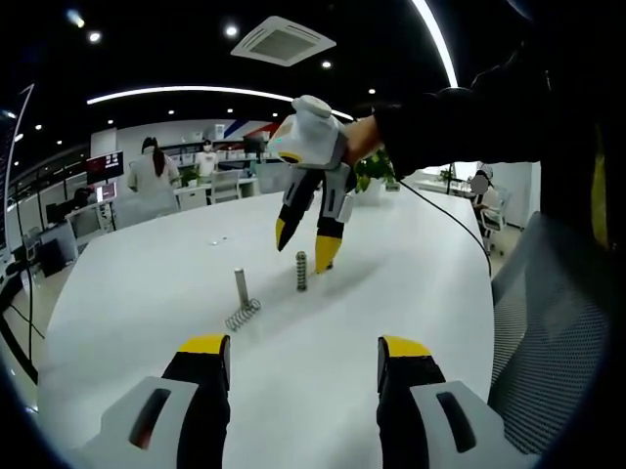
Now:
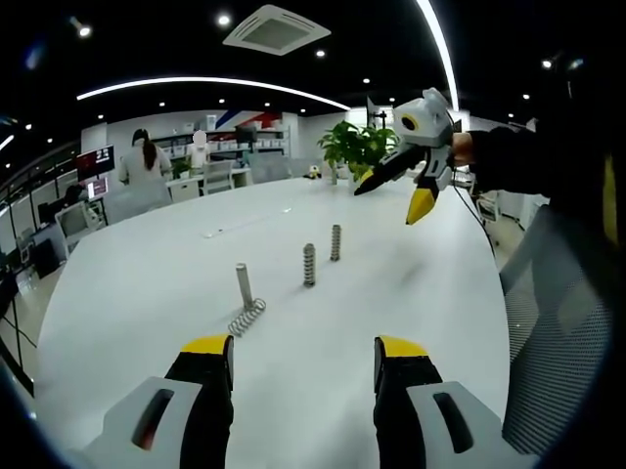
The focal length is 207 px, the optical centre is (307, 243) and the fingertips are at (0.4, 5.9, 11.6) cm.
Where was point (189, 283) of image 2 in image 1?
[193, 285]
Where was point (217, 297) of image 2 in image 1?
[217, 299]
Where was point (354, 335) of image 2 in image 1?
[350, 339]
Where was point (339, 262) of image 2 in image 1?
[333, 269]
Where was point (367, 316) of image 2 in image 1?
[361, 318]
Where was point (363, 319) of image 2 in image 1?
[358, 321]
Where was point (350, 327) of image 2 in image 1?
[346, 330]
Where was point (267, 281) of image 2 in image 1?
[264, 285]
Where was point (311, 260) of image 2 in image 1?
[303, 266]
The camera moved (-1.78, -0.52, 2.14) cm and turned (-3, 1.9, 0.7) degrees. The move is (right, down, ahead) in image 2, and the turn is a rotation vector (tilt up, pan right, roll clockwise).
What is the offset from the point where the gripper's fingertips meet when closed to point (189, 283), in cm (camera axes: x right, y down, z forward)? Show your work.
Match in image 1: (193, 285)
Lens distortion: too large to triangulate
Depth: about 26.9 cm
Right of the camera: about -17.7 cm
Down from the camera: about 6.1 cm
Offset = (right, down, depth) - fingertips = (-17.7, 6.1, 26.9) - (0.4, 5.9, 11.6) = (-18.1, 0.2, 15.3) cm
Would the fingertips close on that exact spot? no
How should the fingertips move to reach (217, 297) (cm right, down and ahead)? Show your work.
Match in image 1: (217, 299)
Lens distortion: too large to triangulate
Depth: about 24.5 cm
Right of the camera: about -11.7 cm
Down from the camera: about 7.1 cm
Offset = (right, down, depth) - fingertips = (-11.7, 7.1, 24.5) - (0.4, 5.9, 11.6) = (-12.1, 1.2, 12.9) cm
Would the fingertips close on that exact spot? no
